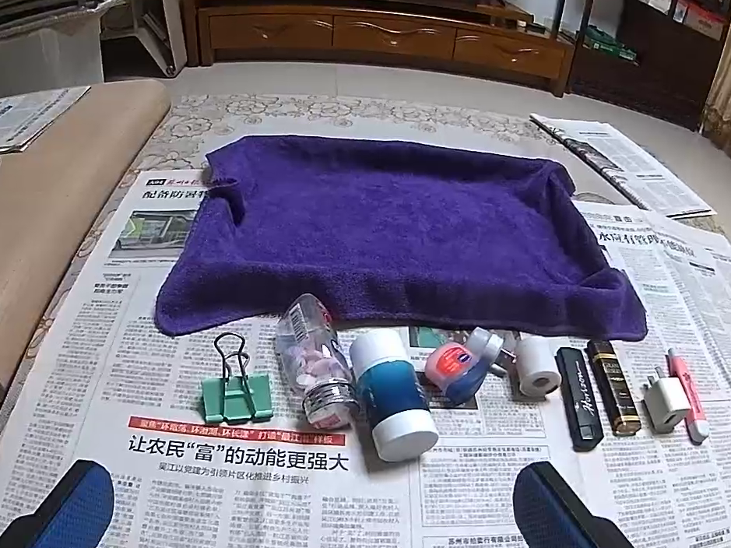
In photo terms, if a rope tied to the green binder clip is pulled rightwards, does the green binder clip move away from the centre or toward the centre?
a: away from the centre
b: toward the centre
b: toward the centre
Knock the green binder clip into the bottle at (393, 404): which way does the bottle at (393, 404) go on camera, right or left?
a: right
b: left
a: right
